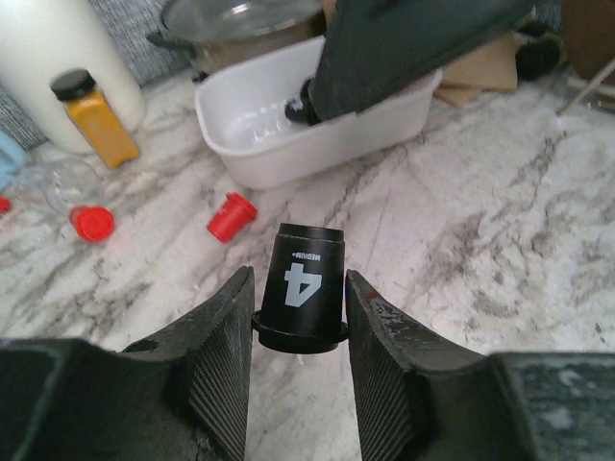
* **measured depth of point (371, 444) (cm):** 9
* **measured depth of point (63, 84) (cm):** 38
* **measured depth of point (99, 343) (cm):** 31
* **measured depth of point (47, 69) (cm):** 41
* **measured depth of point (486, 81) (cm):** 42
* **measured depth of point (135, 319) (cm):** 32
